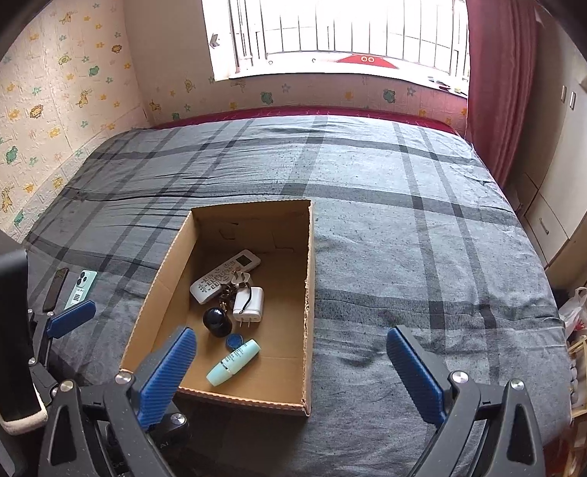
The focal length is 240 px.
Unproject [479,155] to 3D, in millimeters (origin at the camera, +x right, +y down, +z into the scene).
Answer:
(1002, -478, 930)

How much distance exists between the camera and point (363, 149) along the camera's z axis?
71.1 cm

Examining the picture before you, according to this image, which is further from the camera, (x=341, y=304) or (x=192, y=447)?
(x=341, y=304)

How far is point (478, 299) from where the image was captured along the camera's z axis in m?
0.32

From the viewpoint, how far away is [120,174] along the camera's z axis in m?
0.81

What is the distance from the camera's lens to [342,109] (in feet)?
3.78

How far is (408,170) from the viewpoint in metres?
0.62

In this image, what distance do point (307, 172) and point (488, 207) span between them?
20.78 inches

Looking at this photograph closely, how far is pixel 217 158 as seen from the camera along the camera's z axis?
759 millimetres

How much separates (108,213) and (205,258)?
0.51 metres

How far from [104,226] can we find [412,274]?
83.2 cm

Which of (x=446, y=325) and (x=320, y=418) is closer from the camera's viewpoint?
(x=320, y=418)

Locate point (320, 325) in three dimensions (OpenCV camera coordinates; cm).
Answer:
(4.0, 13.0, 33.5)

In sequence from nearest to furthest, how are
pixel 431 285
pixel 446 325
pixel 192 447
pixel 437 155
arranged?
pixel 192 447 < pixel 446 325 < pixel 431 285 < pixel 437 155

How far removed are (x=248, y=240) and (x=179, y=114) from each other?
4.888 feet

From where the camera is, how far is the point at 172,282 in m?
0.32

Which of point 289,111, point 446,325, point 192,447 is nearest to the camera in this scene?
point 192,447

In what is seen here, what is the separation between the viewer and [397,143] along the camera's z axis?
0.73 metres

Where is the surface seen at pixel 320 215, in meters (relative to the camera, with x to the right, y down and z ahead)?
(0.057, -0.050, 0.504)

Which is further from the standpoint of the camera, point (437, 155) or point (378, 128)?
point (378, 128)

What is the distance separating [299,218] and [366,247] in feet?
0.47

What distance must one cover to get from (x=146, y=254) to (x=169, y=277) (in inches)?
8.87

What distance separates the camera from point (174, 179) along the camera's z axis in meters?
0.70
